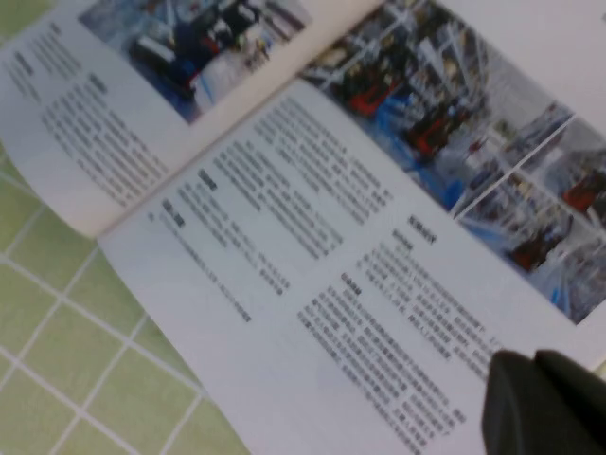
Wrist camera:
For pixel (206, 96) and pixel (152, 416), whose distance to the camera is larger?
pixel (206, 96)
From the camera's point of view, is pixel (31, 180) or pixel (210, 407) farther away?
Looks like pixel (31, 180).
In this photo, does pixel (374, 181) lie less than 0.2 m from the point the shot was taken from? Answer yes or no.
no
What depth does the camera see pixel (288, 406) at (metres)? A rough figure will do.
Estimated at 0.26 m.
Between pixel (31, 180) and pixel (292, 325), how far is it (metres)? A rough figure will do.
Approximately 0.17 m.
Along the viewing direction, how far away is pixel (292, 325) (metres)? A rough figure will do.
Looks like 0.27 m.
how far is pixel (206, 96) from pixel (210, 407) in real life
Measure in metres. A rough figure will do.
Straight line: 0.17 m.
